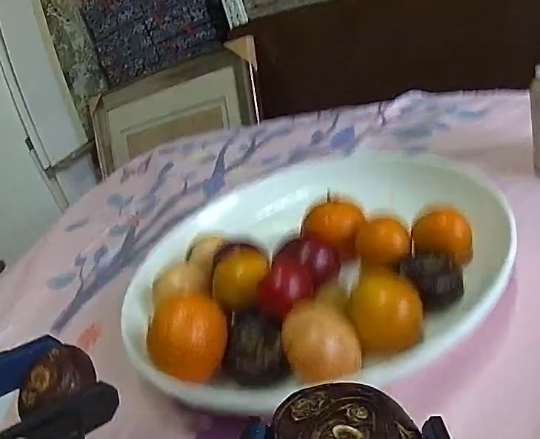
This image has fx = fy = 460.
Operator: What is the distance between the camera and pixel (240,80) (m)? Return JSON.
Robot: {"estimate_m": 1.25}
Operator: What's the length of the vector from pixel (536,434) to pixel (240,80) (m)? Return JSON.
Robot: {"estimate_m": 1.21}
Operator: Which one is closer up, pixel (382,334) or pixel (201,50)? Return JSON.
Robot: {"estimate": "pixel (382,334)"}
Operator: Checking: how far is pixel (76,86) from my camera right now (m)? Return JSON.
Robot: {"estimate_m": 1.53}
Operator: Need the closer of pixel (261,144) and pixel (50,70) to the camera. Return JSON.
Robot: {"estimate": "pixel (261,144)"}
Operator: what is distance of pixel (536,434) to the camera
Give it in m. Return JSON.
Robot: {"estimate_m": 0.16}
